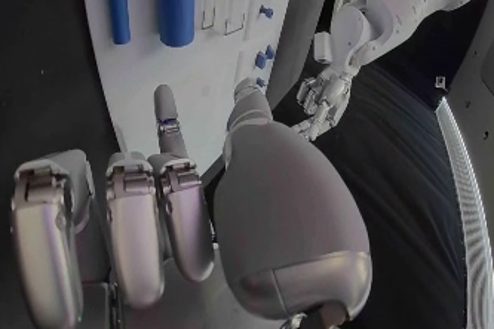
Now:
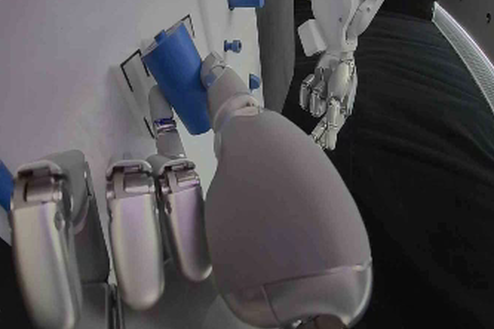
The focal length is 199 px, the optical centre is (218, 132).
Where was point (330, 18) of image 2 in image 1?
[341, 39]
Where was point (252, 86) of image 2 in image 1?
[267, 56]
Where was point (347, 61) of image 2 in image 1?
[345, 80]
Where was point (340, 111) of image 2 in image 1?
[327, 117]
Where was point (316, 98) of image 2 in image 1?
[311, 98]
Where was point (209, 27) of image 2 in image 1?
out of view
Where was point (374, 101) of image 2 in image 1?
[359, 144]
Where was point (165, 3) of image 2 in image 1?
out of view
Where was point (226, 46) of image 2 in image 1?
[262, 9]
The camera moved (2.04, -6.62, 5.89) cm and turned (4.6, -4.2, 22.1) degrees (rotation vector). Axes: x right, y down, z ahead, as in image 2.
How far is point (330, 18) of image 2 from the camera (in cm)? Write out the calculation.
In image 1: (341, 39)
Lens distortion: too large to triangulate
Depth by eye ≈ 28.6 cm
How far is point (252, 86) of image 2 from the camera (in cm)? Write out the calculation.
In image 1: (267, 56)
Lens distortion: too large to triangulate
Depth by eye ≈ 32.5 cm
